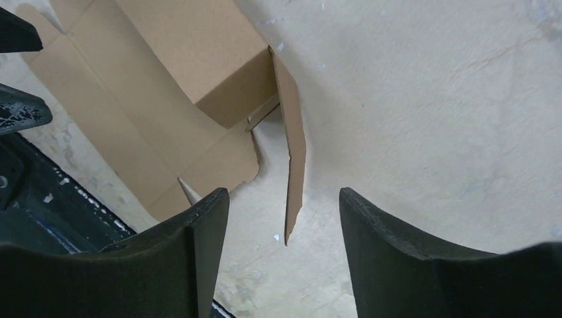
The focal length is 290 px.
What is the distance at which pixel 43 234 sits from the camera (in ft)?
1.016

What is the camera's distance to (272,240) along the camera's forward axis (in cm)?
26.4

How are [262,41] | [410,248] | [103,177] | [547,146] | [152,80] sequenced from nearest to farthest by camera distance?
[410,248], [262,41], [547,146], [152,80], [103,177]

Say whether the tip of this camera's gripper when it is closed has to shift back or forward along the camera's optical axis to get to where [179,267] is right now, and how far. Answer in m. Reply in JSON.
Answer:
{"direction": "back", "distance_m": 0.067}

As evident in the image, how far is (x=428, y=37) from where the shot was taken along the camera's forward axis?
0.212 m

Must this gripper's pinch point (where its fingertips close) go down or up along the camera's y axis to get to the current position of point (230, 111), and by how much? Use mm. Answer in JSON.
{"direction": "up", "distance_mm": 46}

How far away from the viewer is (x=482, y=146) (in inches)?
8.54

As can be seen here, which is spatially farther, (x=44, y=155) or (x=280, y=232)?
(x=44, y=155)

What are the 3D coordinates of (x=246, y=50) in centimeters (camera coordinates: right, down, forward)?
(-2.0, -5.6, 14.2)

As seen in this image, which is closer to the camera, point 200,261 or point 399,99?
point 200,261

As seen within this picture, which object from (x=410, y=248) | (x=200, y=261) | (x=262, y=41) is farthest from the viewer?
(x=262, y=41)

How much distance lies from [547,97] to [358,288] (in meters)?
0.206

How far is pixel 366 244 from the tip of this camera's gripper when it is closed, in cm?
5.8

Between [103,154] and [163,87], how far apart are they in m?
0.096

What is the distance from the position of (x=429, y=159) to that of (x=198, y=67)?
18.3 centimetres

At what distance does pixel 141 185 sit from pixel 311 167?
168 mm

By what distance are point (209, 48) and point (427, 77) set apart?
0.163m

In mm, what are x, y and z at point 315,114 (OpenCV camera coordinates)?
(24, -40, 237)

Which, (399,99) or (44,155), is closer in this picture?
(399,99)

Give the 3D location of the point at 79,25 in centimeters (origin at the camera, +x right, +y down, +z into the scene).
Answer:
(-19.4, -13.0, 26.7)

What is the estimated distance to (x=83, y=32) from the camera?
26.7 centimetres

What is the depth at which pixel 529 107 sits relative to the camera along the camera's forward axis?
207 mm

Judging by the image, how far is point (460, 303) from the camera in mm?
53

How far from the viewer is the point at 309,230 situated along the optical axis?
25.6 centimetres

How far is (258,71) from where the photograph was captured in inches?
6.03

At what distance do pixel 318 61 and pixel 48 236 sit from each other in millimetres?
336

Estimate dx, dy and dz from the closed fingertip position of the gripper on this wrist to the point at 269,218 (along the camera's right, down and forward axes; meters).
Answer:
(-0.014, 0.035, 0.111)
